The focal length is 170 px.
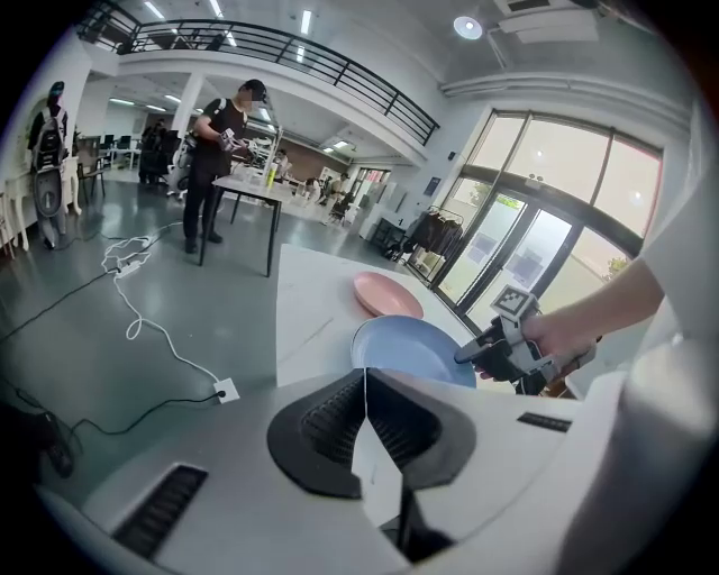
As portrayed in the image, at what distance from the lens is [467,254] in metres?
2.913

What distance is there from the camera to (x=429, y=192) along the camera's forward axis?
11.285 feet

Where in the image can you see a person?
(214, 147)

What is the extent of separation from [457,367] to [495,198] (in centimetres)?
363.2

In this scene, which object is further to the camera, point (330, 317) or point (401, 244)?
point (401, 244)

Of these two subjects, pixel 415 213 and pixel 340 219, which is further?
pixel 340 219

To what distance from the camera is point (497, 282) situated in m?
2.415

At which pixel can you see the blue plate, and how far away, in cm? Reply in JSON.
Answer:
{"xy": [410, 348], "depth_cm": 36.0}

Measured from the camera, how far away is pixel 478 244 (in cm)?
275.4

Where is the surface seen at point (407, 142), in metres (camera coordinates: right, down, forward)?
(1.044, -3.315, 3.127)

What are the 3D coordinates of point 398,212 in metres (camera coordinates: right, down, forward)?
(0.984, -1.987, 4.297)

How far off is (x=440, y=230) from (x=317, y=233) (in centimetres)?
237.1

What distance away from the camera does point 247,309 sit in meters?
1.133

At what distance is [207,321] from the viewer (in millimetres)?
878

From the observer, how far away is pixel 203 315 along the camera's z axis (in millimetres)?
899

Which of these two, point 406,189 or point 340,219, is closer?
point 406,189

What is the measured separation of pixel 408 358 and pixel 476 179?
4089 millimetres

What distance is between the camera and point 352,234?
14.652 feet

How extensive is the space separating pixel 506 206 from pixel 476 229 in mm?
697
